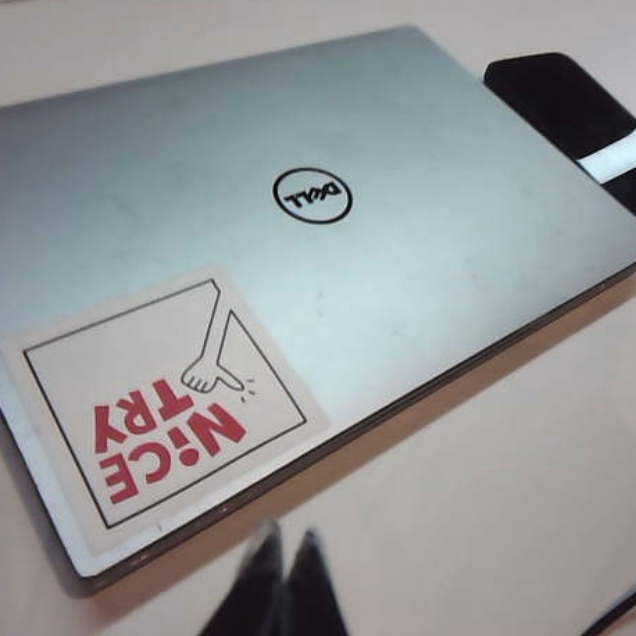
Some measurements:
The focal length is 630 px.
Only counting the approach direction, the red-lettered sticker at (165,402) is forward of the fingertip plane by 4.7 inches.
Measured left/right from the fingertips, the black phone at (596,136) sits 6.6 inches right.
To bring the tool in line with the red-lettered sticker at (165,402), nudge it left.
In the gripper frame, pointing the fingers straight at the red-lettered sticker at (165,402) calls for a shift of 2.4 inches left and 2.5 inches down.
